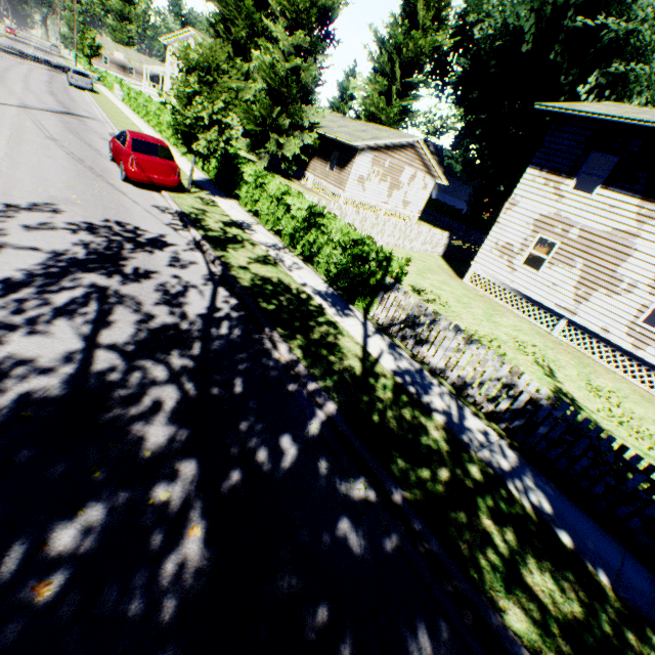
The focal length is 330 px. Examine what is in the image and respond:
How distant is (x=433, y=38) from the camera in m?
26.7

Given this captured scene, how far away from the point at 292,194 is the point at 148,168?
525 centimetres

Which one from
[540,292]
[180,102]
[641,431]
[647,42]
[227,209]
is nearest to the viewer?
[641,431]

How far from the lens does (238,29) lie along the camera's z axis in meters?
28.9

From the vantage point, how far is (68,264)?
651 centimetres

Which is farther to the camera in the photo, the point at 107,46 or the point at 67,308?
the point at 107,46

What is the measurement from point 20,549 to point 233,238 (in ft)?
30.9

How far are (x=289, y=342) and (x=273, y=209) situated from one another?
8.21 meters

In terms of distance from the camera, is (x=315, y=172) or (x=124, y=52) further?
(x=124, y=52)

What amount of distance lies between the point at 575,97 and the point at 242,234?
1015 inches

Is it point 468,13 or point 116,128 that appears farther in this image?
point 468,13

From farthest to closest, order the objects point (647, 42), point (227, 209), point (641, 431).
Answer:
point (647, 42)
point (227, 209)
point (641, 431)

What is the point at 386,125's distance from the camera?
3094 cm

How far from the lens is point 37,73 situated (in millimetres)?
32531

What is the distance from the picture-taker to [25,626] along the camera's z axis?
7.91ft

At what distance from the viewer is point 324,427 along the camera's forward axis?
518 cm

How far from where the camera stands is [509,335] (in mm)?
12641

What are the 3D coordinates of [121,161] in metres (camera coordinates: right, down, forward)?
(-7.69, -6.20, 12.22)

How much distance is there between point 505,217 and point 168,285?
51.6 ft

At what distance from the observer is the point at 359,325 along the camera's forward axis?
852 centimetres

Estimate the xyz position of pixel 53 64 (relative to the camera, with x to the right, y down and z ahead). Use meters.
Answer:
(-40.78, -39.10, 48.78)

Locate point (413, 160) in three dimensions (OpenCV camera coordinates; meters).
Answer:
(7.46, -14.43, 28.25)

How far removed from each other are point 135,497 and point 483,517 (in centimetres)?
445
